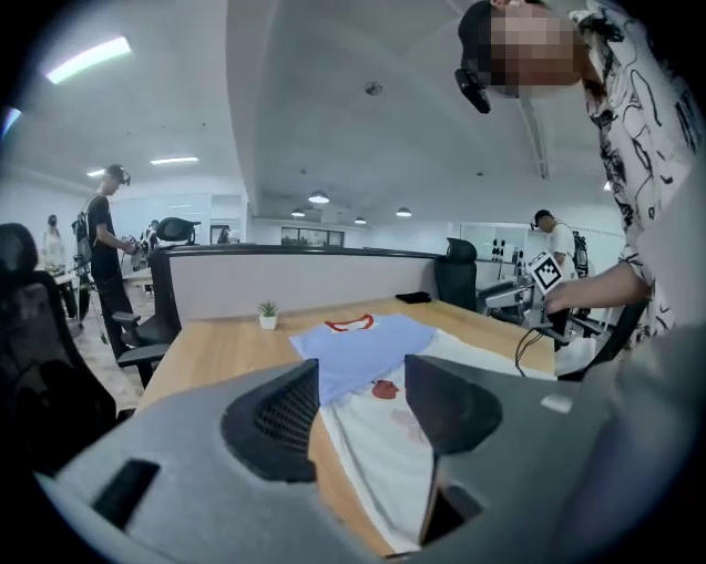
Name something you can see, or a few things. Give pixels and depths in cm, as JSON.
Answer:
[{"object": "shirt", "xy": [368, 336], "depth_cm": 50.4}]

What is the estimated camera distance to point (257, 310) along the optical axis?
1.976ft

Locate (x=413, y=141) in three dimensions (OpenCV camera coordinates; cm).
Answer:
(131.1, -308.1, 286.4)

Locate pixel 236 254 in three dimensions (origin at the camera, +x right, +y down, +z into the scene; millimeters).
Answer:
(-411, -96, 523)

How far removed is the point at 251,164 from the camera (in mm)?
1881

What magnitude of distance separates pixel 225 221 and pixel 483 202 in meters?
7.436

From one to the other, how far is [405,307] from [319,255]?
0.471 metres

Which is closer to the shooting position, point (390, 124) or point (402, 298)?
point (402, 298)

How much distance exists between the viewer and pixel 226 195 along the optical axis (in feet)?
12.026

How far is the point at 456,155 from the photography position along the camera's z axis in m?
3.019

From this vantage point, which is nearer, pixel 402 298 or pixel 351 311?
pixel 351 311

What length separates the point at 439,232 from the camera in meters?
5.527

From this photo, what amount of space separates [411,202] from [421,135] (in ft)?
10.243

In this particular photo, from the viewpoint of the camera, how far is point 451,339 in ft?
1.539

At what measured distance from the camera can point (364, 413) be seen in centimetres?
24.6

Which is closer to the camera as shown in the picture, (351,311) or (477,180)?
(351,311)

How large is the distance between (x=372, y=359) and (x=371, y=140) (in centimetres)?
428.0

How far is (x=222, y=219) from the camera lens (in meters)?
3.800
